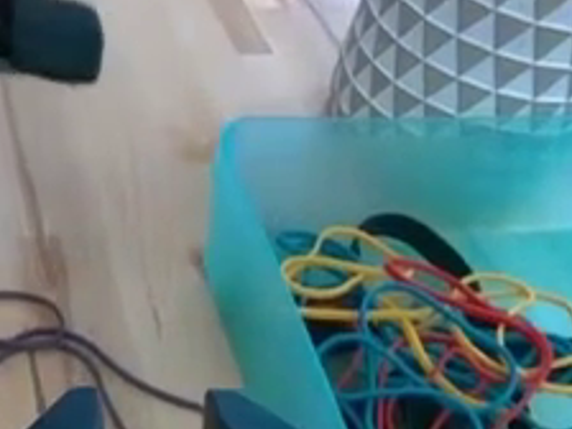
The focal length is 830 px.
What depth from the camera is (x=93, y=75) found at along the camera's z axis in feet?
0.958

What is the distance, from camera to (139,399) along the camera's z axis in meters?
0.313

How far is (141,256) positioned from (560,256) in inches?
8.38

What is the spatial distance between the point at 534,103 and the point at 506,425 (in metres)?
0.156

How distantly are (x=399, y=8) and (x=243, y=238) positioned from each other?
156mm

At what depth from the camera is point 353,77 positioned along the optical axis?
452 mm

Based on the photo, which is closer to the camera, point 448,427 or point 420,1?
point 448,427

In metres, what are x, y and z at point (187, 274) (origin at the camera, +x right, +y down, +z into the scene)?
(-0.044, 0.026, 0.370)

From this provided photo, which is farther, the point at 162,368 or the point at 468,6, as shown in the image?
the point at 468,6

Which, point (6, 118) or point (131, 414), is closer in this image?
point (131, 414)

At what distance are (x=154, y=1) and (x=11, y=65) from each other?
0.267m

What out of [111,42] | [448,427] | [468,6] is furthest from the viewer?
[111,42]

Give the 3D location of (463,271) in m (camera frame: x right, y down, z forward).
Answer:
(0.076, 0.027, 0.399)

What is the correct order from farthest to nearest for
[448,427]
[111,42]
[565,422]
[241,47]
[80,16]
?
[241,47]
[111,42]
[565,422]
[448,427]
[80,16]

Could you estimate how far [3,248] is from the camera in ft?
1.142

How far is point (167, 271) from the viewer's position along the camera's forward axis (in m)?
0.366

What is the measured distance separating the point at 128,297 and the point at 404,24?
0.595 feet

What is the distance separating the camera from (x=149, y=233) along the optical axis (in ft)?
1.249

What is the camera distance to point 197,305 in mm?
358

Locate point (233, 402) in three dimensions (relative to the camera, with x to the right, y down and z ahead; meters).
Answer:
(-0.006, 0.022, 0.100)

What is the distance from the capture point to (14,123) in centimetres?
41.0

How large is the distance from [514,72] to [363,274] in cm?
11.7

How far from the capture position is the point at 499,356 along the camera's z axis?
13.22 inches
